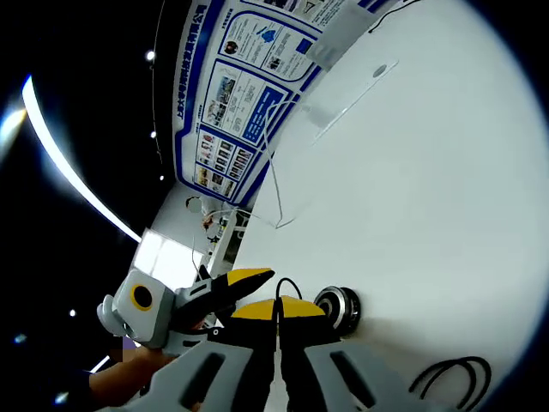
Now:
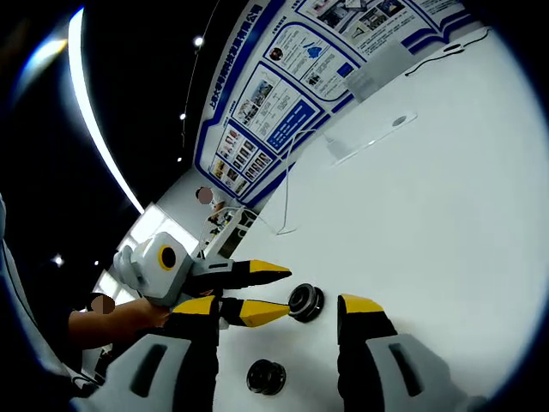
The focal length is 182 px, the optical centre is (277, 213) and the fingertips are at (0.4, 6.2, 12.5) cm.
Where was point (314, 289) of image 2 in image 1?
[343, 292]
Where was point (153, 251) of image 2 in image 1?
[126, 295]
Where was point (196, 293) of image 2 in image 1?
[186, 329]
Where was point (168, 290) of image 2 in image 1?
[153, 331]
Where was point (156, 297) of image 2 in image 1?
[144, 341]
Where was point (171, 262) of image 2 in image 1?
[148, 300]
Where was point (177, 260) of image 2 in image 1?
[155, 297]
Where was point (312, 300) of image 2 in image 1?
[347, 307]
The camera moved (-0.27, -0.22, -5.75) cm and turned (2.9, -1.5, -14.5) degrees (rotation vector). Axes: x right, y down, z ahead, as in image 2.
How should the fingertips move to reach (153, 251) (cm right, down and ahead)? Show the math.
Same point in image 1: (126, 295)
Lens distortion: too large to triangulate
Depth ≈ 15.4 cm
Right of the camera ≈ -12.9 cm
Down from the camera ≈ 4.0 cm
From the fingertips = (right, down, depth) - fingertips = (-12.9, 4.0, 15.4) - (0.4, 6.2, 12.5) = (-13.3, -2.2, 2.9) cm
Between the fingers? no
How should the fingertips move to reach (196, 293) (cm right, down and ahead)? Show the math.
Same point in image 1: (186, 329)
Lens distortion: too large to triangulate
Depth ≈ 19.2 cm
Right of the camera ≈ -10.1 cm
Down from the camera ≈ 10.0 cm
From the fingertips = (right, down, depth) - fingertips = (-10.1, 10.0, 19.2) - (0.4, 6.2, 12.5) = (-10.5, 3.8, 6.7) cm
Between the fingers? no
